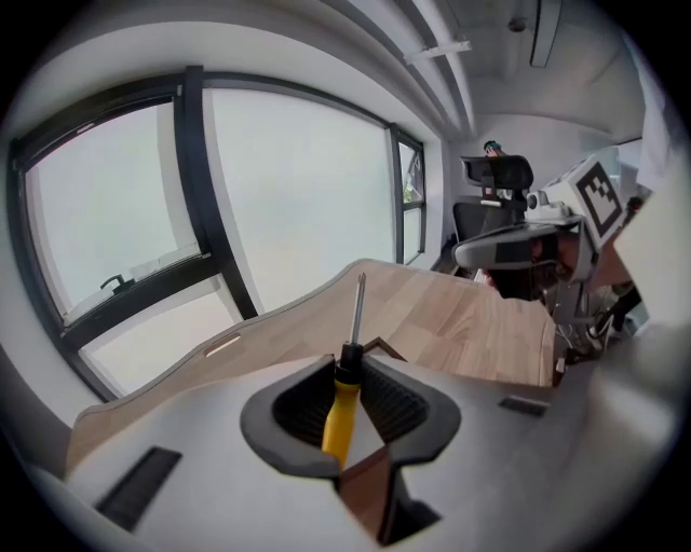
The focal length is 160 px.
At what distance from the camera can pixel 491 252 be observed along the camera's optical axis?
0.121 metres

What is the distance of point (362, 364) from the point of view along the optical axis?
0.099m

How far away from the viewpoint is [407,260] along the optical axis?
2315 millimetres

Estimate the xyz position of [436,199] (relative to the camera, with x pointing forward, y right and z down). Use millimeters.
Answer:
(2104, 1350, -1124)

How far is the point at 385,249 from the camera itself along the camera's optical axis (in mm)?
1787

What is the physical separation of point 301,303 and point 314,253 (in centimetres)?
61.7

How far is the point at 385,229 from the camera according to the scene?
1.702 m

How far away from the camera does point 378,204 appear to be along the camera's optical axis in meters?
1.507

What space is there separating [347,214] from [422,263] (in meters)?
1.645

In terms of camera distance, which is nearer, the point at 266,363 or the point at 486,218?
the point at 266,363

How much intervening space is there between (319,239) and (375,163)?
962mm

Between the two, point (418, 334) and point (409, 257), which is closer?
point (418, 334)

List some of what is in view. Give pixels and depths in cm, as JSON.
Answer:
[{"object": "screwdriver", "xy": [341, 408], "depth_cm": 9.4}]

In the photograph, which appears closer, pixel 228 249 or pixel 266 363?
pixel 266 363

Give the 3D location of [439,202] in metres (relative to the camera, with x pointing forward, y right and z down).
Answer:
(2.089, 1.392, -1.087)

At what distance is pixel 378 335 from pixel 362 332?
4.0 centimetres

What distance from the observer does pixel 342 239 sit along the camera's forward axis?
4.127ft

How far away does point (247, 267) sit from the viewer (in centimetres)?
77.1
